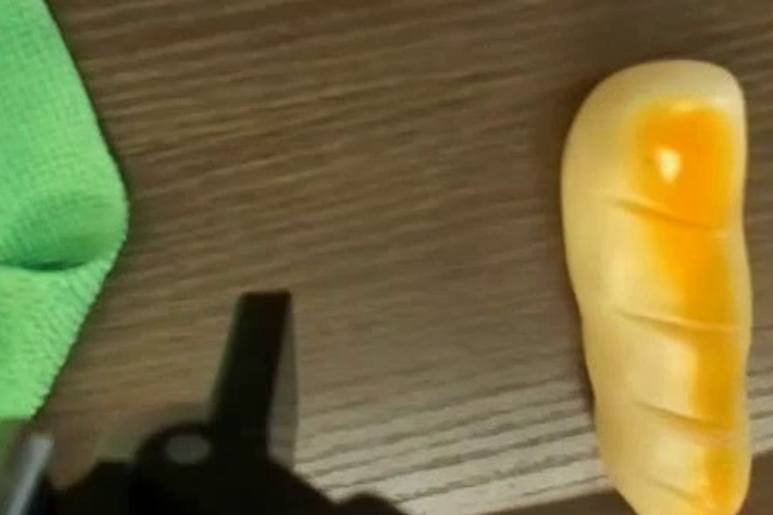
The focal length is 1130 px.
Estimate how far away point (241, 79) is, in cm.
21.3
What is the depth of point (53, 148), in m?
0.21
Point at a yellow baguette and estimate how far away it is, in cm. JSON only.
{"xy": [656, 145], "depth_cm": 20.2}
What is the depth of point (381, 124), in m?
0.22
